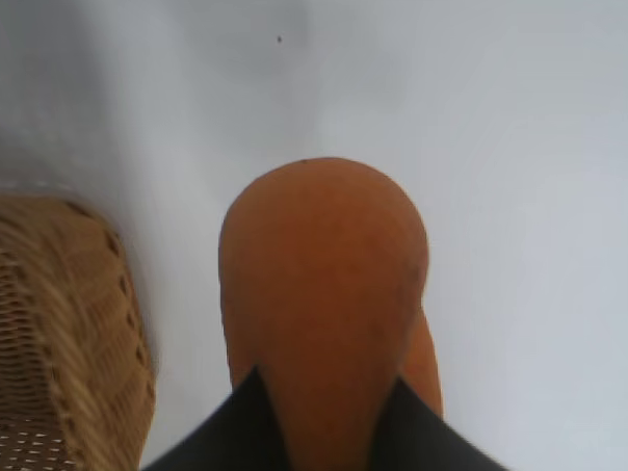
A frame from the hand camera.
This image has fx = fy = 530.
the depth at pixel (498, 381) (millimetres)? 271 mm
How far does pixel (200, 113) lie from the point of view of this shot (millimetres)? 258 mm
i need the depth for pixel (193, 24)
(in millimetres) 244 mm
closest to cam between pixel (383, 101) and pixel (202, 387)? pixel (383, 101)
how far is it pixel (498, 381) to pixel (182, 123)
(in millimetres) 203 mm
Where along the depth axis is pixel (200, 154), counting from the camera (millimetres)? 264 mm
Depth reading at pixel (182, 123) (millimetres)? 261 mm
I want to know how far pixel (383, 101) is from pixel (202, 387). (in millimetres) 186 mm
